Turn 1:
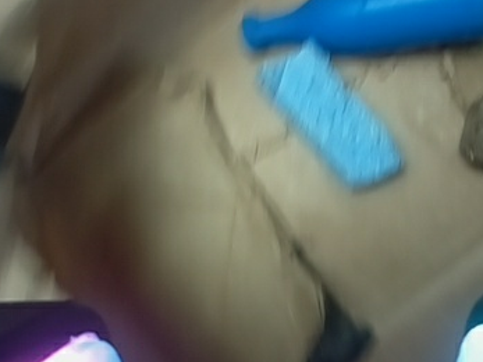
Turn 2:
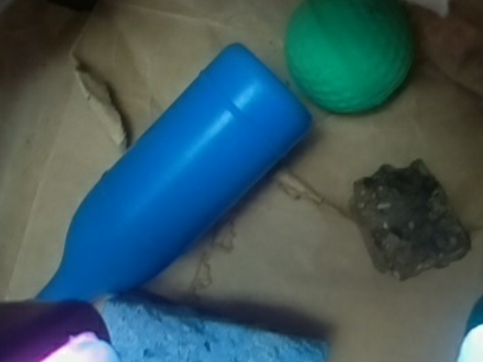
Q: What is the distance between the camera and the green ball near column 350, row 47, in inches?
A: The green ball near column 350, row 47 lies at roughly 5.2 in from the camera.
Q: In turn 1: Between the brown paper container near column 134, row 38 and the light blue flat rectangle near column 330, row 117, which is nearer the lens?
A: Comparing how far the light blue flat rectangle near column 330, row 117 and the brown paper container near column 134, row 38 are from the camera, the nearer is the light blue flat rectangle.
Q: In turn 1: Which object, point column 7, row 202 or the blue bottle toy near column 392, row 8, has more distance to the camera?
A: As for point column 7, row 202 and the blue bottle toy near column 392, row 8, the farther away is the blue bottle toy near column 392, row 8.
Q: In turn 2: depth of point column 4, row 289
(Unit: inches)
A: Measured from the camera, point column 4, row 289 is 6.2 in away.
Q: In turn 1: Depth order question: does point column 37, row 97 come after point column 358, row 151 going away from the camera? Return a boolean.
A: true
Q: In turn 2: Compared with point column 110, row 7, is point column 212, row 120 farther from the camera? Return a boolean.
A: false
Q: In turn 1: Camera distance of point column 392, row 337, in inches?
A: Point column 392, row 337 sits 8.1 in from the camera.
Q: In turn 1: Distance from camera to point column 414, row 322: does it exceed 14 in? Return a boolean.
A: false
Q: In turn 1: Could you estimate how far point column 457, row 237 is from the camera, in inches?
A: The range from the camera to point column 457, row 237 is 8.0 in.
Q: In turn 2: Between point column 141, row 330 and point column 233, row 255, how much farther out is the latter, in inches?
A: Taking point column 141, row 330 as the reference, point column 233, row 255 is farther away by 0.8 in.
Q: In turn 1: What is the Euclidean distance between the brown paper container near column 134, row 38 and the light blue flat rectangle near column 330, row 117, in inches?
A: The real-world distance between the brown paper container near column 134, row 38 and the light blue flat rectangle near column 330, row 117 is approximately 4.0 in.
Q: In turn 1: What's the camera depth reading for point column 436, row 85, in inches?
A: Along the camera's viewing axis, point column 436, row 85 is 8.0 in out.
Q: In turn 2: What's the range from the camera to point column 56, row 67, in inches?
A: Looking through the camera, point column 56, row 67 is about 6.3 in away.
